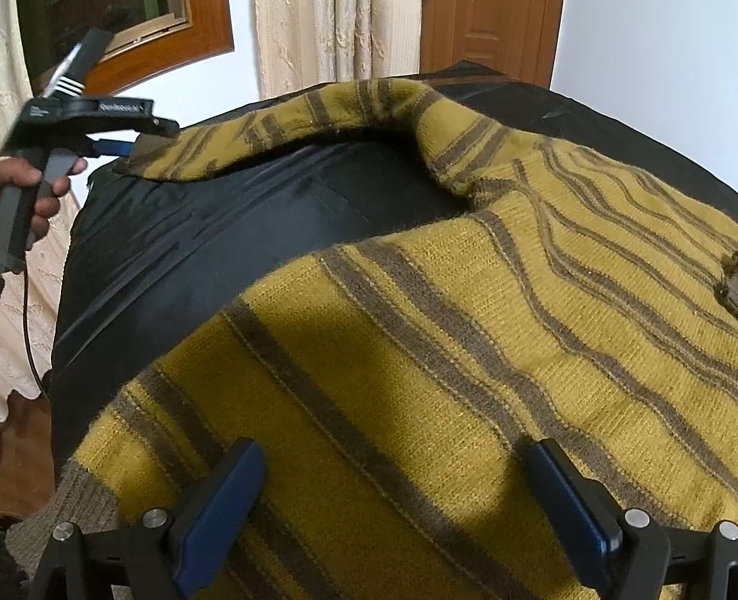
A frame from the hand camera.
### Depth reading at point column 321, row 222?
Approx. 20.5 centimetres

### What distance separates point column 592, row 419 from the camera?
Approx. 11.1 centimetres

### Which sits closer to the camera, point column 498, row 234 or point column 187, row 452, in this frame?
Point column 187, row 452

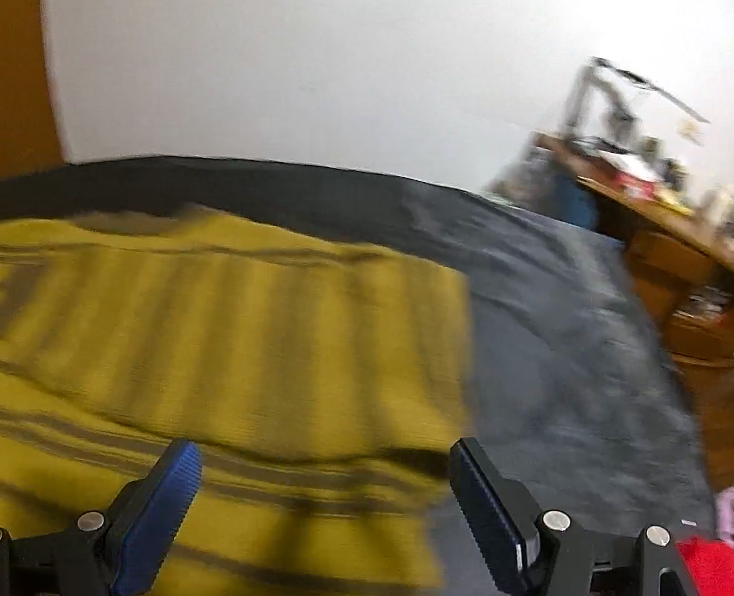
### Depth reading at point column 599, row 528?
Approx. 19.7 centimetres

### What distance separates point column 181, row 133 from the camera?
Approx. 150.4 centimetres

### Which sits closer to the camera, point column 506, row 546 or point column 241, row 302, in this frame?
Point column 506, row 546

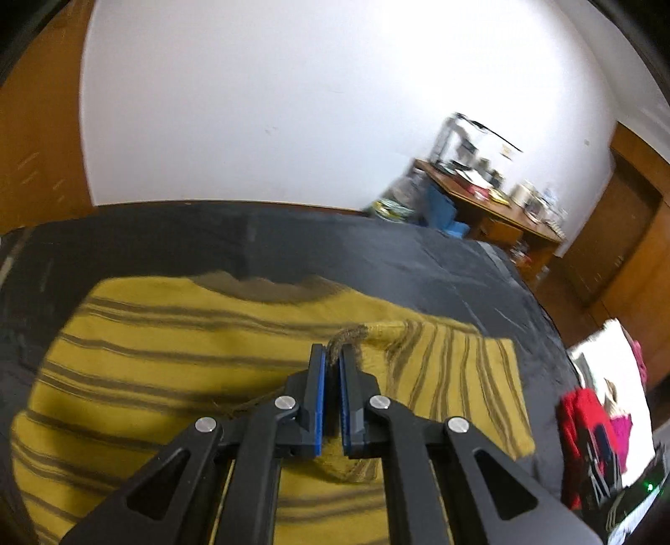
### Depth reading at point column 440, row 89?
Approx. 120.4 centimetres

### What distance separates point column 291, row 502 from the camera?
Approx. 15.3 centimetres

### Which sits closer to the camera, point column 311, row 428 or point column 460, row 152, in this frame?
Point column 311, row 428

